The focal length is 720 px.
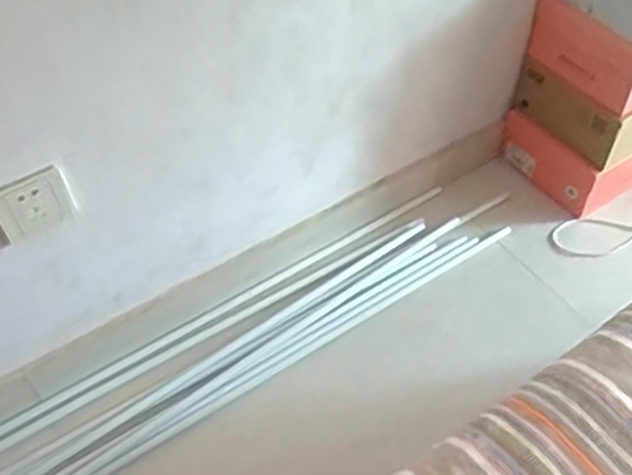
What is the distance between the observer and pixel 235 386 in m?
1.127

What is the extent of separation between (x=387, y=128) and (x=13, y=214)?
2.032 ft

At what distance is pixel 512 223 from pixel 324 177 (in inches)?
15.70

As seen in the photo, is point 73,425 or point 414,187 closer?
point 73,425

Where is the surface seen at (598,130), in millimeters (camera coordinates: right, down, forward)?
(506, -191, 1253)

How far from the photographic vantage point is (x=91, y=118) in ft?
3.031

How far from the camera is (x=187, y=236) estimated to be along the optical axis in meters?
1.094

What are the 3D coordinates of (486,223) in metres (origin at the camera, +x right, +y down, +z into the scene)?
(0.323, -0.026, 1.342)

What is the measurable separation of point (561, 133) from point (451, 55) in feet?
0.975

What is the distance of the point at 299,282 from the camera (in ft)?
4.110

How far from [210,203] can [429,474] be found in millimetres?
662

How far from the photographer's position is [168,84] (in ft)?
3.100

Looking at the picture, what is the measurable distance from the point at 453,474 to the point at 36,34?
645 millimetres

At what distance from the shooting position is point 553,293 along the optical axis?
1231 millimetres

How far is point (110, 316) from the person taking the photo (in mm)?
1096

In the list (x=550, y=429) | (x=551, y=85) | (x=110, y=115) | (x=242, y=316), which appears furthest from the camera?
(x=551, y=85)

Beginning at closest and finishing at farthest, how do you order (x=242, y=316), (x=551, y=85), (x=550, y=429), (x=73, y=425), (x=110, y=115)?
(x=550, y=429) → (x=110, y=115) → (x=73, y=425) → (x=242, y=316) → (x=551, y=85)

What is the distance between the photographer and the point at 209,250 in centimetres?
115.0

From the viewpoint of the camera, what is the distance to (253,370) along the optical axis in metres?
1.145

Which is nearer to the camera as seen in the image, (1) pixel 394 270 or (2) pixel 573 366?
(2) pixel 573 366

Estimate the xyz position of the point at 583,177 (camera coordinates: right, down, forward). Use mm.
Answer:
(512, -115, 1341)

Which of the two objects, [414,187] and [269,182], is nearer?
[269,182]

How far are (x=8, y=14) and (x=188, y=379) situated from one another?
58.7 cm
